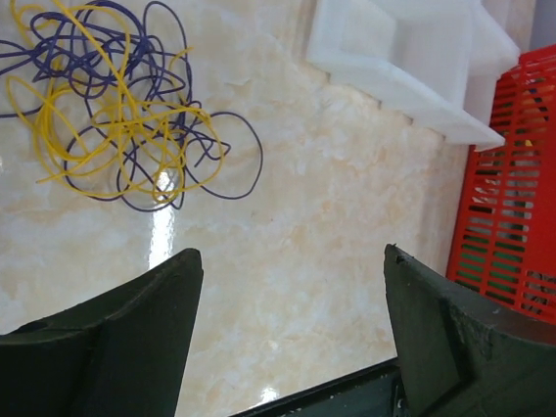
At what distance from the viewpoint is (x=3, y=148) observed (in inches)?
9.18

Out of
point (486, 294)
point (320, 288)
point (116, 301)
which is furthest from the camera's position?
point (486, 294)

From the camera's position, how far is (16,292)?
0.246 m

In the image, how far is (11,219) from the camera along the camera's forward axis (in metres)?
0.240

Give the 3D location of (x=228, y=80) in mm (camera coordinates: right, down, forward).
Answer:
(-42, -108, 323)

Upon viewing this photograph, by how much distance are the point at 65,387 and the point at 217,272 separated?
27.9cm

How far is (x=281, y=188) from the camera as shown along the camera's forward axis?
1.225 ft

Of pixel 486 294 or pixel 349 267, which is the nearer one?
pixel 349 267

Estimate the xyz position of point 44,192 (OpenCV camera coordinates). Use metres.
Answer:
(-0.151, -0.010, 0.249)

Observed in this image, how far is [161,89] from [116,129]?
0.046 meters

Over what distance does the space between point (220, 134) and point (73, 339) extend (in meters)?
0.273

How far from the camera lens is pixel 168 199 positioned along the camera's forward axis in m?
0.300

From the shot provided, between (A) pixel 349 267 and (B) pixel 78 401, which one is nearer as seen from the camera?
(B) pixel 78 401

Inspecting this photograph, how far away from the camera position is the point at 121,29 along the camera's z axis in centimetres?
26.7

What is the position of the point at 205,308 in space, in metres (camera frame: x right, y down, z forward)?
(-0.063, 0.088, 0.335)

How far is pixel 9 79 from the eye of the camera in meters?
0.231

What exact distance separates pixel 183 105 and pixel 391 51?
27.8 cm

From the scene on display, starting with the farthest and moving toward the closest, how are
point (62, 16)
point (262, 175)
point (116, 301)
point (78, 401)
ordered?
point (262, 175), point (62, 16), point (116, 301), point (78, 401)

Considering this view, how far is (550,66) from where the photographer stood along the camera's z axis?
52.4 cm

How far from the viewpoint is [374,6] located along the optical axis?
1.384 ft

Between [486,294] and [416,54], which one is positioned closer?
[416,54]

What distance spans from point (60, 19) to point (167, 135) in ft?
0.320

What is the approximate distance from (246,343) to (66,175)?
0.219 m
